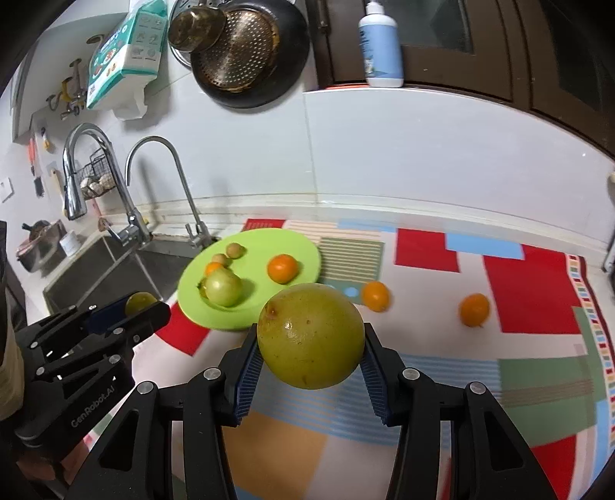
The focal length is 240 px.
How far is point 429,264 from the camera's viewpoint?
0.324 m

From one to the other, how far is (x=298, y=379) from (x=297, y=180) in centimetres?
38.5

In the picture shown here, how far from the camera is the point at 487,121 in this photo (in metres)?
0.233

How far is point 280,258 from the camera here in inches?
12.29

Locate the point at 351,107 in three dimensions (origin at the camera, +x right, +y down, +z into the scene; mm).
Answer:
(62, -240, 303)

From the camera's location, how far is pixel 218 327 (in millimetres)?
259

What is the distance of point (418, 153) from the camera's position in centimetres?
31.4

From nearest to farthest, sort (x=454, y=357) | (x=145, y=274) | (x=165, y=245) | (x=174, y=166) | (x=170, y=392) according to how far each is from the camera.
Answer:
(x=170, y=392)
(x=454, y=357)
(x=145, y=274)
(x=174, y=166)
(x=165, y=245)

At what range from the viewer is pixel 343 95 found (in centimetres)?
29.3

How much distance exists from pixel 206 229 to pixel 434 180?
43.5 centimetres

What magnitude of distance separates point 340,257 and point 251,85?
0.311 meters

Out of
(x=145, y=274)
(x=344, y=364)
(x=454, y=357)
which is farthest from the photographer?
(x=145, y=274)

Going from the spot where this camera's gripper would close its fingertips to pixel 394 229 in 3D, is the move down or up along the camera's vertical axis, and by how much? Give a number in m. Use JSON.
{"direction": "up", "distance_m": 0.097}

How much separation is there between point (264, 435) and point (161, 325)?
0.133m

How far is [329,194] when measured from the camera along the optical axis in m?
0.415

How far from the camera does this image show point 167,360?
241 mm

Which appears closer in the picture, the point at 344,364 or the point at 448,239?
the point at 344,364

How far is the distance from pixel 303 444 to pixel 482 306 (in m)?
0.231

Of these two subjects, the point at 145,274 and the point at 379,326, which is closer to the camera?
the point at 379,326

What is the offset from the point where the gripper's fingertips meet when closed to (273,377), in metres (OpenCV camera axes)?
(-0.039, 0.079, 0.093)

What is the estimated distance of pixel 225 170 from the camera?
44.8 cm

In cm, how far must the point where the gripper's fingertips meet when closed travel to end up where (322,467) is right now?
13.5

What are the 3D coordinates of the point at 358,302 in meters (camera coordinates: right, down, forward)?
(0.059, 0.047, 0.289)

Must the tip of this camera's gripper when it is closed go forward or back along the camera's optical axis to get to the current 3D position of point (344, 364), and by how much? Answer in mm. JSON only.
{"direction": "back", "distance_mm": 39}

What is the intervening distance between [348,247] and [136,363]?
0.359 m

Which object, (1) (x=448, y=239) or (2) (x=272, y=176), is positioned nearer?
(1) (x=448, y=239)

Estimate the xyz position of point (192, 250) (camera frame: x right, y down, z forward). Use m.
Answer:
(-0.261, -0.031, 0.476)
